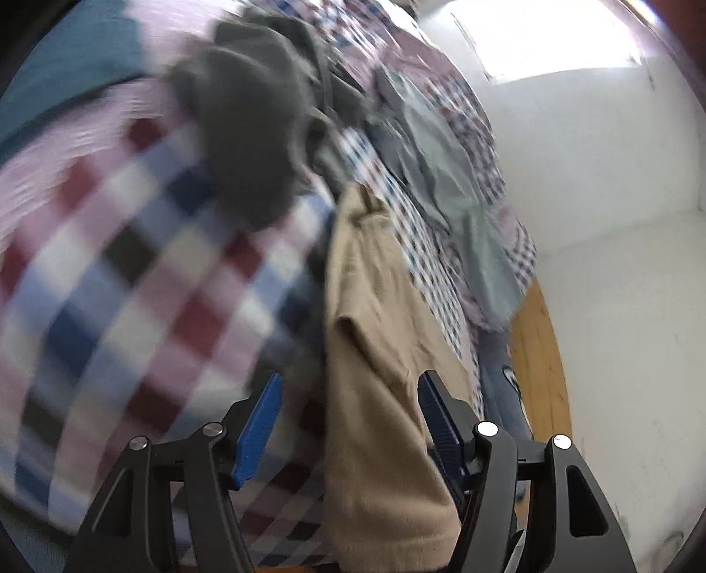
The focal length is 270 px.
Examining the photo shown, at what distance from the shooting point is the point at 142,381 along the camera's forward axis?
0.299 feet

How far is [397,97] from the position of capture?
19.00 inches

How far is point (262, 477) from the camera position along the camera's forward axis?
133 millimetres

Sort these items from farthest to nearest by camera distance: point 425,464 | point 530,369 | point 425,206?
point 530,369 → point 425,206 → point 425,464

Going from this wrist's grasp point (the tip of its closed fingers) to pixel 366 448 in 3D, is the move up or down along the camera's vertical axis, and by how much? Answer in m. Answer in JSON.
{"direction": "down", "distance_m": 0.036}

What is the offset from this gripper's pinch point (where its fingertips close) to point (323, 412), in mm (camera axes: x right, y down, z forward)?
(-16, 38, 45)

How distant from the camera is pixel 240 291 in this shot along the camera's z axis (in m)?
0.139

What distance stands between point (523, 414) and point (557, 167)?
1.296 metres

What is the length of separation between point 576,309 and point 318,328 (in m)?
1.613

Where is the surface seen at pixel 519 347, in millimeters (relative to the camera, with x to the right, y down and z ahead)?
(891, 215, 1197)

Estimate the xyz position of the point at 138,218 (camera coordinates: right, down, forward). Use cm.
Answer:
(-9.8, -4.1, 9.4)

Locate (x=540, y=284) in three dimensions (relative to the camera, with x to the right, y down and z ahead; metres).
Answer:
(1.193, -0.137, 1.371)

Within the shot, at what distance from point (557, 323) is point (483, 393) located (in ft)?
2.464

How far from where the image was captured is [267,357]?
148mm

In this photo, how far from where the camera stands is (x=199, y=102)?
0.097 m

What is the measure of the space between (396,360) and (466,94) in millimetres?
999

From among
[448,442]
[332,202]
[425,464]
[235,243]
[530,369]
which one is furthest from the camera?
[530,369]

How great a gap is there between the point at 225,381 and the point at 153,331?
0.044m

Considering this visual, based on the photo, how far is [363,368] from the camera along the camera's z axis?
13.5 centimetres

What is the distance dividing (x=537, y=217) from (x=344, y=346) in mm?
1737

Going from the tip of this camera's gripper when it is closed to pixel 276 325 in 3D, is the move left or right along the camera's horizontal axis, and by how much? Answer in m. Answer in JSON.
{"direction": "left", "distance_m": 0.042}

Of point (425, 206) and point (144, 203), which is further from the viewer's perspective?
point (425, 206)

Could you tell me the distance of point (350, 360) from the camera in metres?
0.135

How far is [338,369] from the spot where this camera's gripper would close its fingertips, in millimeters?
6

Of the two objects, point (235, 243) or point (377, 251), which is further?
point (377, 251)

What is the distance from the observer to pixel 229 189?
0.122 meters

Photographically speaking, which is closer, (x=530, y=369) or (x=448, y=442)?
(x=448, y=442)
